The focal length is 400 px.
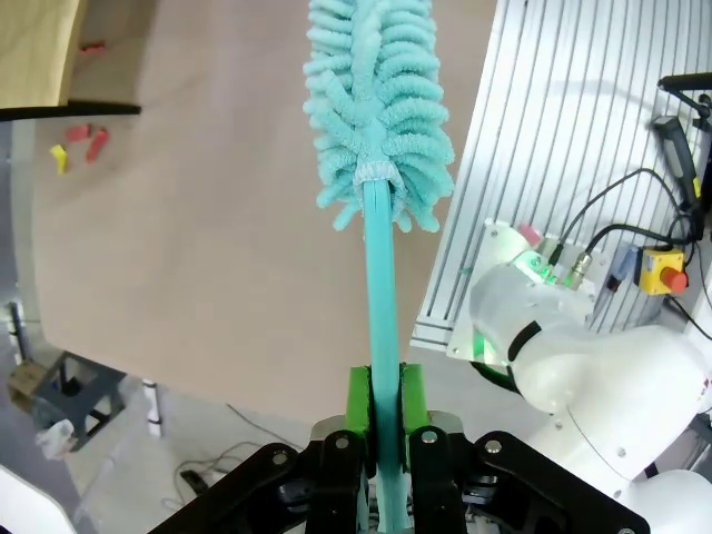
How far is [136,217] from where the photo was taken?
0.47 m

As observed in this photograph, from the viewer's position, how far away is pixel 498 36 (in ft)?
1.66

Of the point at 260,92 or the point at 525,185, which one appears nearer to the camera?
the point at 260,92

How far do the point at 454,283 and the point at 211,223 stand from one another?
0.38m

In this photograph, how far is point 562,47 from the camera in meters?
0.50

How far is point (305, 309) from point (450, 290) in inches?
9.94

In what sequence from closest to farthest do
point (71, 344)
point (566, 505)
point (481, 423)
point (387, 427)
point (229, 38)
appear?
point (566, 505) < point (387, 427) < point (229, 38) < point (71, 344) < point (481, 423)

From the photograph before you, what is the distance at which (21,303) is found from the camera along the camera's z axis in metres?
1.60

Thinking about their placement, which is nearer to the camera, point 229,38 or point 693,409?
point 693,409

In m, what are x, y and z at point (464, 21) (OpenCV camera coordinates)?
(0.118, -0.283, 0.382)

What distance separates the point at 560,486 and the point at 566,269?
1.880 ft

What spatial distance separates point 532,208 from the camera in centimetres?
58.9

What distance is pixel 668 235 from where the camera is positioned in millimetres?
583

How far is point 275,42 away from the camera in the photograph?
0.40m

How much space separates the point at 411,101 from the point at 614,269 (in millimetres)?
639

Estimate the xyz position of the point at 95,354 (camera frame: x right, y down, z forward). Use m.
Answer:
(-0.429, 0.131, 0.551)

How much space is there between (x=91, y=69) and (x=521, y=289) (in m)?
0.67

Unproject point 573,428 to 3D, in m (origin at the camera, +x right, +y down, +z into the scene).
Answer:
(0.200, 0.145, 0.322)

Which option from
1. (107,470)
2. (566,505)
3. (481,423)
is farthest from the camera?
(481,423)

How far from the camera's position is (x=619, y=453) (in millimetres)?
276

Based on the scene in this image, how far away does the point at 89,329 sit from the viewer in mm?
535

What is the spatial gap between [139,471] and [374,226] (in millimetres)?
2460

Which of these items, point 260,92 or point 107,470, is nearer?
point 260,92
